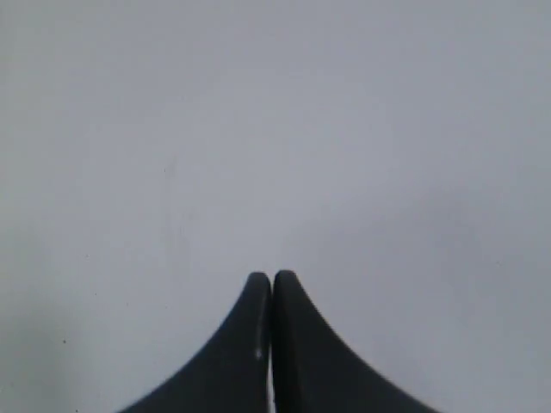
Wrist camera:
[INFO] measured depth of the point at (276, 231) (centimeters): 31.1
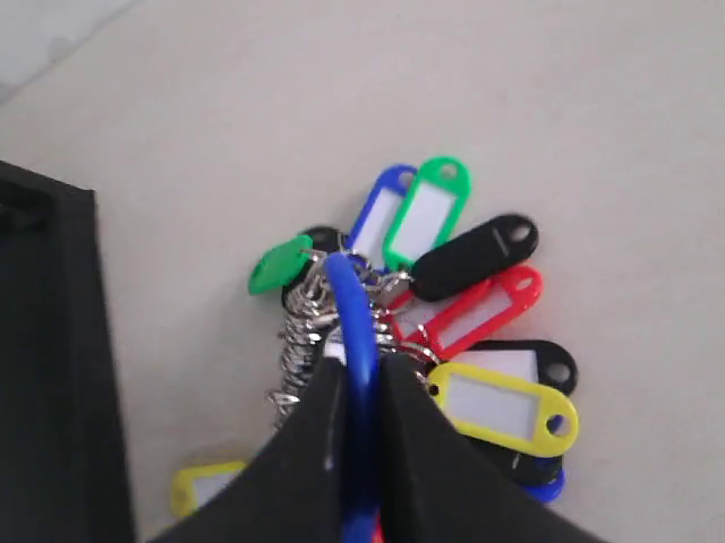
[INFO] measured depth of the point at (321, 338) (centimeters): 18.9
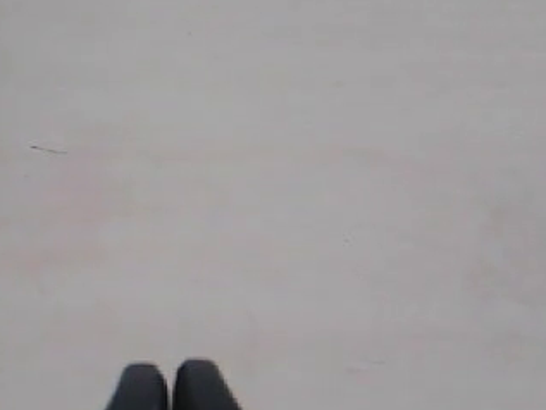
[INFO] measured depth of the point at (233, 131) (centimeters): 48.9
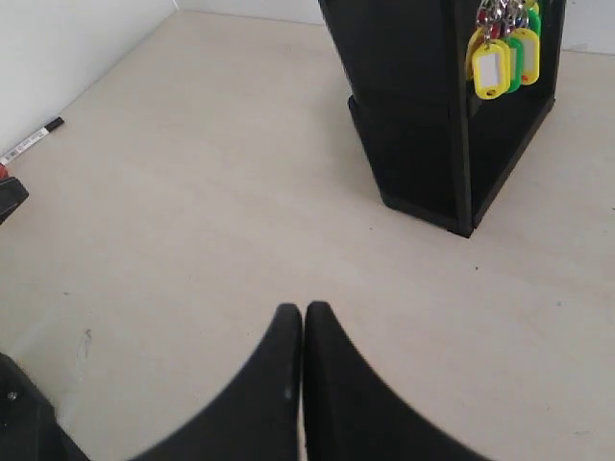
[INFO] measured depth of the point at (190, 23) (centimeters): 103.1
